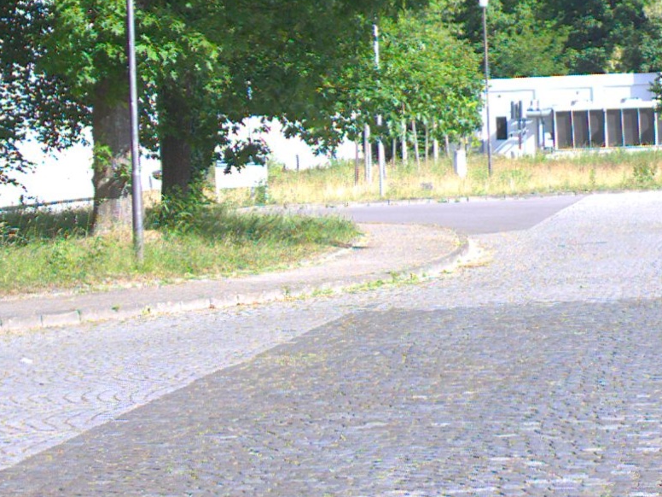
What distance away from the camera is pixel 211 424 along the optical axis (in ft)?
50.9

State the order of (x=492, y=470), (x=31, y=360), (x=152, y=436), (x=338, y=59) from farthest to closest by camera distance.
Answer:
(x=338, y=59), (x=31, y=360), (x=152, y=436), (x=492, y=470)

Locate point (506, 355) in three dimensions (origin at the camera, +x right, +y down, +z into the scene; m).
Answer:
(1.17, 0.71, 19.49)

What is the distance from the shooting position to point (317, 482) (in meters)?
12.7

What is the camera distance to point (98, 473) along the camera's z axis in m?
13.4

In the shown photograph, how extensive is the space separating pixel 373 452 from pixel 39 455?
168 cm

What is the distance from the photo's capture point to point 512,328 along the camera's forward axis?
22312 mm

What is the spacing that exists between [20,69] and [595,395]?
23034mm

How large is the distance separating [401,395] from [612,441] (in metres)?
2.81

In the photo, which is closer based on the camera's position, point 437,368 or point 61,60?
point 437,368

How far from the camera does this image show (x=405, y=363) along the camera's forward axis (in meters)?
19.2

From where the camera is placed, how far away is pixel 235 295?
28218 millimetres

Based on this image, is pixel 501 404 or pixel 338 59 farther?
pixel 338 59

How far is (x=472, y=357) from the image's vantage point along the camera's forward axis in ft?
63.2

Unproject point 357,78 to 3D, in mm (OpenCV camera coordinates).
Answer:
(384, -2477, 42722)

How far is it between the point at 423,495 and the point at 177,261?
18.8 m

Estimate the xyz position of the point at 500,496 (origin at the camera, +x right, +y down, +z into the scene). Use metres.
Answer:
(0.69, 1.01, 11.99)

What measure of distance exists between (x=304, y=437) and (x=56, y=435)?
135cm

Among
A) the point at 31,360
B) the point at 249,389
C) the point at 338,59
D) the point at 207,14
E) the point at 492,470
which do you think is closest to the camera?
the point at 492,470

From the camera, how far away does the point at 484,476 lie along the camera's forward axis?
12.8 m

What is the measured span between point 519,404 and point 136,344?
23.7ft

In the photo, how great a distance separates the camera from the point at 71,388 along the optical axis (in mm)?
18172

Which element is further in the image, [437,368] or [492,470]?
[437,368]
